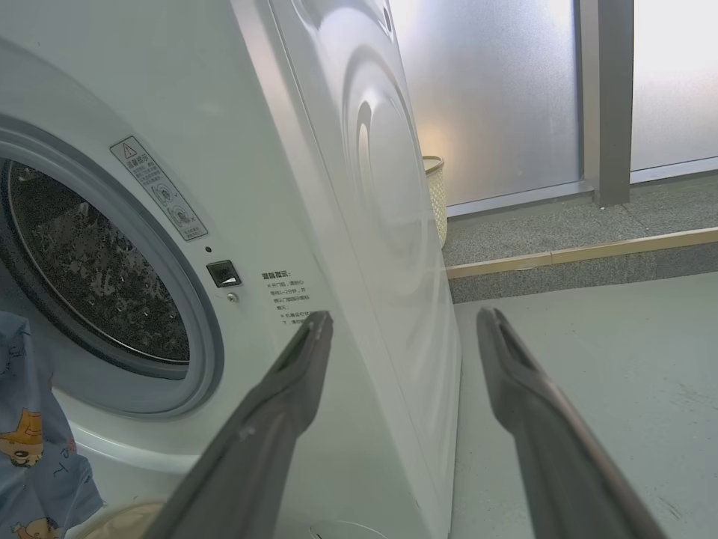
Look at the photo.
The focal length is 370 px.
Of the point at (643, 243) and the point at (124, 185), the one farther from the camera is the point at (643, 243).
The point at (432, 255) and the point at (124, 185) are 45 centimetres apart.
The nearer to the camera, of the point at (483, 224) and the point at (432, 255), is the point at (432, 255).
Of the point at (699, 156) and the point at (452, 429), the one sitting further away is the point at (699, 156).
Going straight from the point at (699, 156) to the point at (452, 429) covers 112 centimetres.
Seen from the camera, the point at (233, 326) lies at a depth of 34 centimetres.
